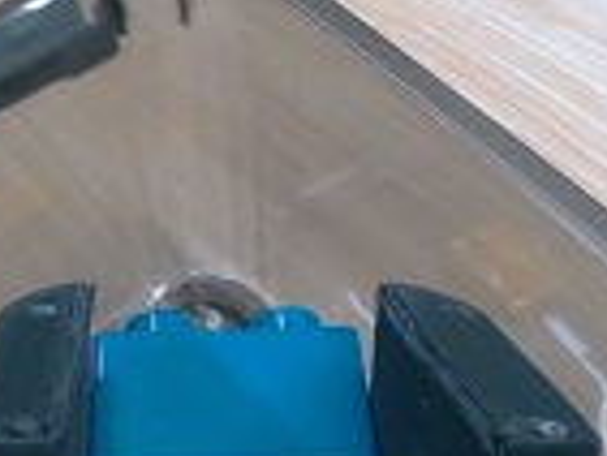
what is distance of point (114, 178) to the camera Around 11.7 in
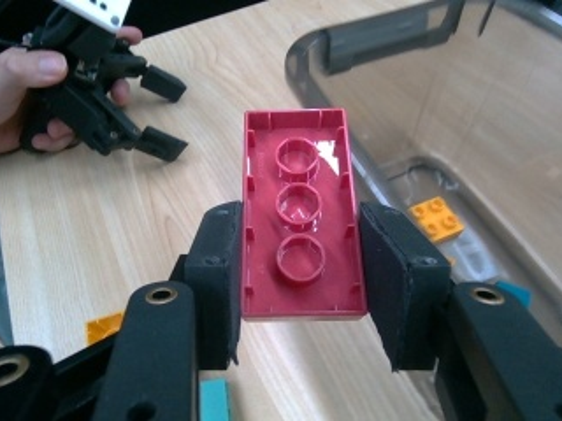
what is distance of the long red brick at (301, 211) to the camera Around 4.3 in
